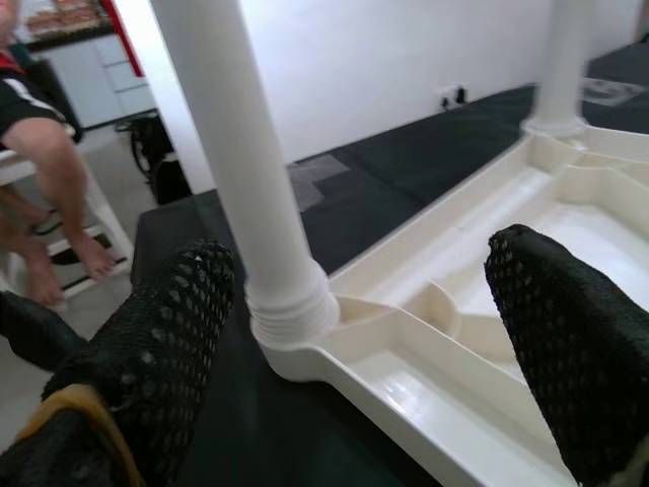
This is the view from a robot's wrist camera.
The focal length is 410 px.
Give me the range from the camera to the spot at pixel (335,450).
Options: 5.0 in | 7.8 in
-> 7.8 in
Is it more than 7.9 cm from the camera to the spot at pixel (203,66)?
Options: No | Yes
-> Yes
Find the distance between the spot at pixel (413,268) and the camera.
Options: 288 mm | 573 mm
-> 288 mm
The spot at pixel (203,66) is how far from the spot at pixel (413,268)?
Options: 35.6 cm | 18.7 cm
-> 18.7 cm
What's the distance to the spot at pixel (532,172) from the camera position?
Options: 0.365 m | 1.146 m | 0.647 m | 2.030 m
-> 0.365 m
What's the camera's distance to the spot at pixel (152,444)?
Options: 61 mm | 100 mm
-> 61 mm
